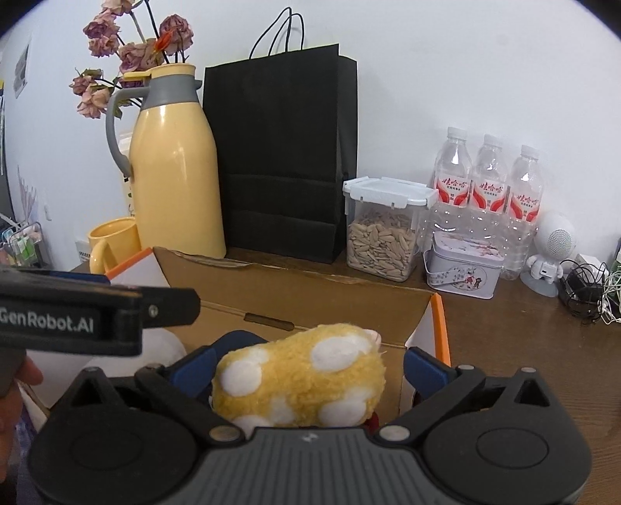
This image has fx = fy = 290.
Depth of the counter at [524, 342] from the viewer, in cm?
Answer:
About 27.5 centimetres.
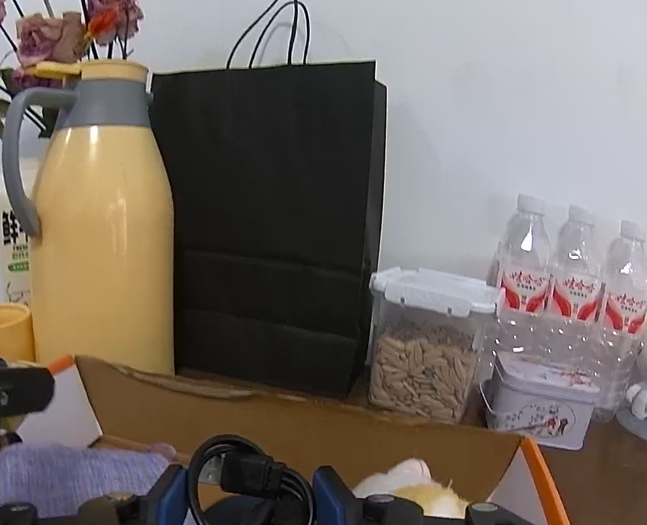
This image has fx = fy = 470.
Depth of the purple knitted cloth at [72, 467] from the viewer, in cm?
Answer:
About 19.3 centimetres.
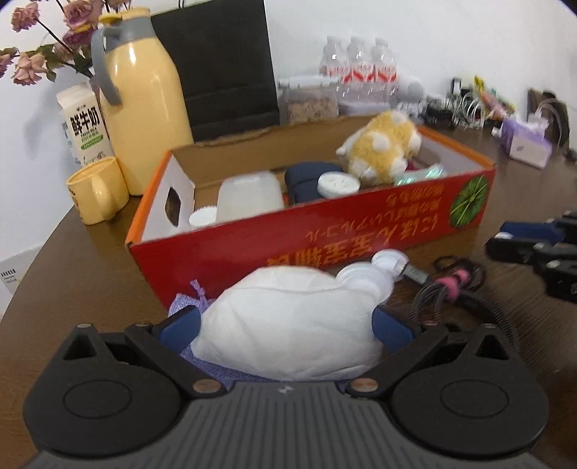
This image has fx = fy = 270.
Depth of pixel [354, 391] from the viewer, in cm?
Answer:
About 5.7 centimetres.
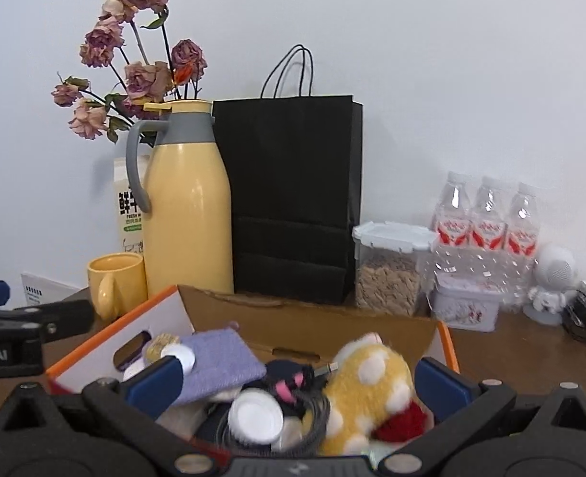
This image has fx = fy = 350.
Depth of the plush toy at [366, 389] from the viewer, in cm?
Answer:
About 23.9 centimetres.
